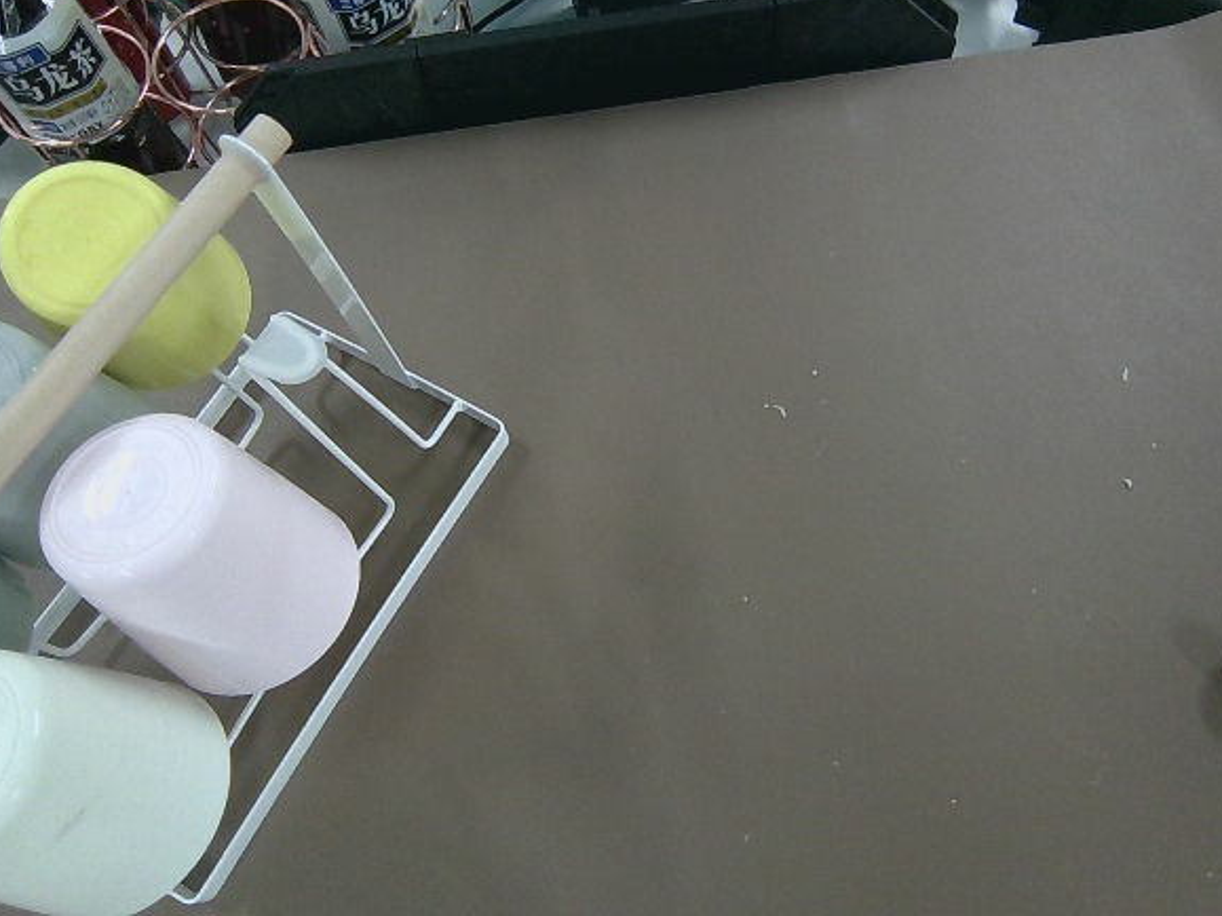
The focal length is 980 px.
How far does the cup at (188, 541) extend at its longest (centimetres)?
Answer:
10.0
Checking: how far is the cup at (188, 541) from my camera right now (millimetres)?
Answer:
277
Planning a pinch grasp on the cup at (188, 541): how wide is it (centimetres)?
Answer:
6.3
